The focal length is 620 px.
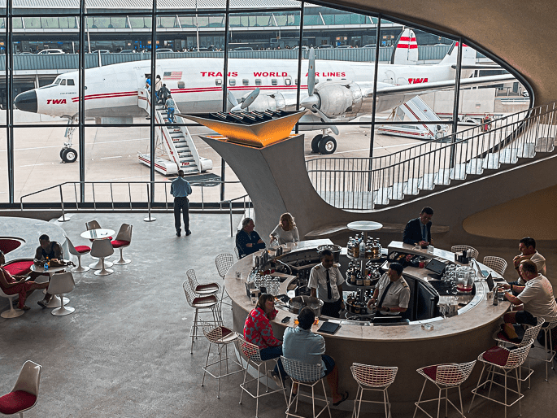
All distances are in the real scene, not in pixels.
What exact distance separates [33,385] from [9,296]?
3515mm

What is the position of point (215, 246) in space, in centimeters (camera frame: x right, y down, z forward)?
(-130, 76, 1258)

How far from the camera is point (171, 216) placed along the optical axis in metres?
14.8

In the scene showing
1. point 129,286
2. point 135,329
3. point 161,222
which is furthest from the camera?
point 161,222

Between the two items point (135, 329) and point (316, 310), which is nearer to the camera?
point (316, 310)

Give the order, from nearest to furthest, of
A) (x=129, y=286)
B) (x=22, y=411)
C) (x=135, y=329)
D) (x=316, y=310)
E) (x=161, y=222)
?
(x=22, y=411)
(x=316, y=310)
(x=135, y=329)
(x=129, y=286)
(x=161, y=222)

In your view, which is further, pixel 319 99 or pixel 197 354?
pixel 319 99

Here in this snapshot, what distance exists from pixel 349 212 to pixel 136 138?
20.5 ft

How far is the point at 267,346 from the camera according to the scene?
680 centimetres

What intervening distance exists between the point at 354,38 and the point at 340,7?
2.64 ft

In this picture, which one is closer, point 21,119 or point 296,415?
point 296,415

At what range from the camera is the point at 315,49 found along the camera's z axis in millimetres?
15203

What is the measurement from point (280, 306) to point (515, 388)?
2873 millimetres

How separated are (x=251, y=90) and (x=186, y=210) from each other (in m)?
3.99

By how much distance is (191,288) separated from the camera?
27.5 feet

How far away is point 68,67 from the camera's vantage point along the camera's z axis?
15.1 meters

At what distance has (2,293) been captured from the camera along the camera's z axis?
9027mm

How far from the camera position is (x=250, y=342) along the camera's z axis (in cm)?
677

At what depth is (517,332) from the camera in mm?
7182

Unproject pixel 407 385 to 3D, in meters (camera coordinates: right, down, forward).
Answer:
(1.41, 1.93, 6.78)

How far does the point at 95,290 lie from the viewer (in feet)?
33.8

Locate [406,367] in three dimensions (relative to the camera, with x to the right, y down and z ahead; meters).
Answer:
(1.37, 1.72, 6.71)

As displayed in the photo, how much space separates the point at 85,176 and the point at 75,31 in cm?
353
